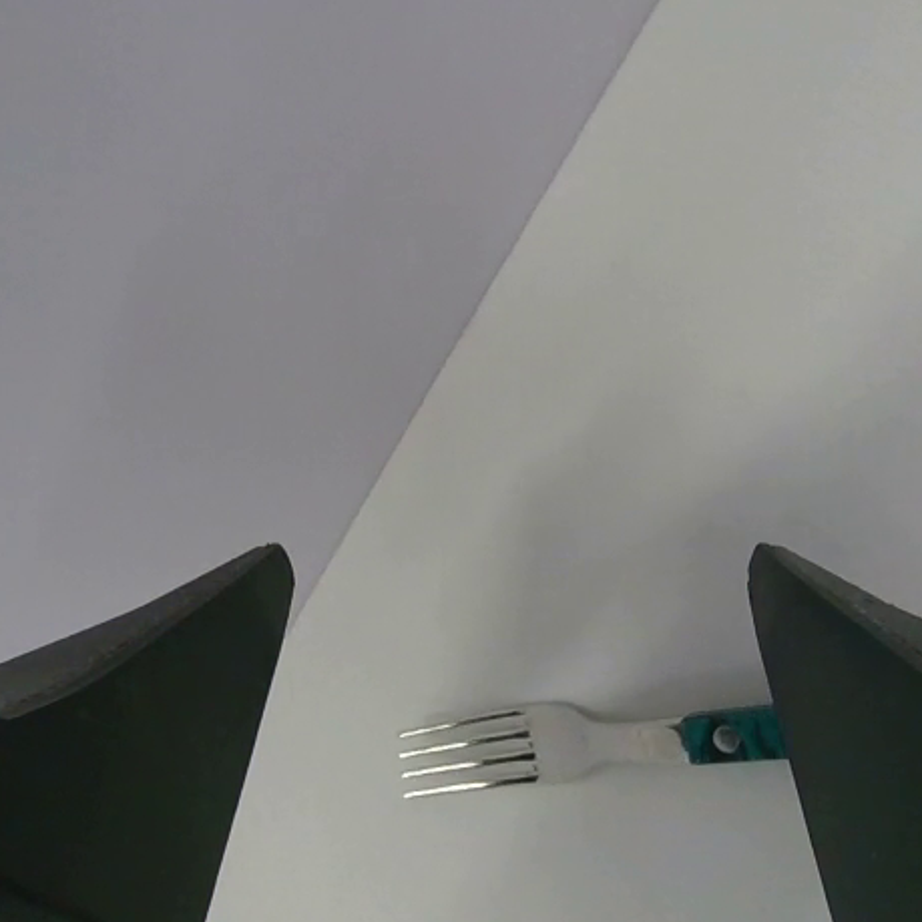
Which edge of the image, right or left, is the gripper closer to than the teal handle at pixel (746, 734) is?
Left
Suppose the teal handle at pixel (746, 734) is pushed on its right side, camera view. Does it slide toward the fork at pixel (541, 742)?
Yes
